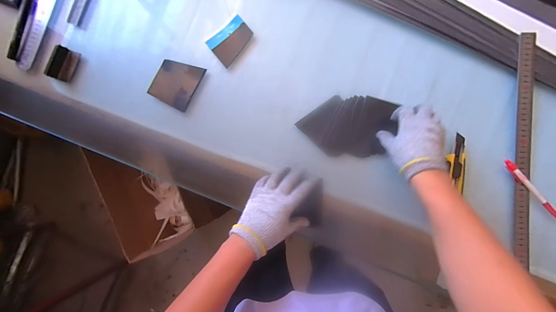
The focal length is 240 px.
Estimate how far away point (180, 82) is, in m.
0.50
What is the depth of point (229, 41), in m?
0.49
